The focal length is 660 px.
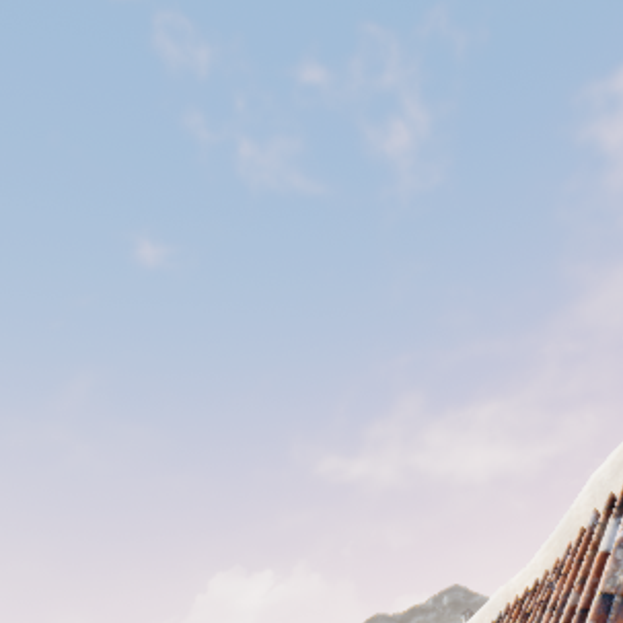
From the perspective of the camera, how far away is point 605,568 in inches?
86.2

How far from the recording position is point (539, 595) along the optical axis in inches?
126

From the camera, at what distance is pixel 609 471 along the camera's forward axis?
111 inches

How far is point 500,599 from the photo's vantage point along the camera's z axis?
4.18 meters
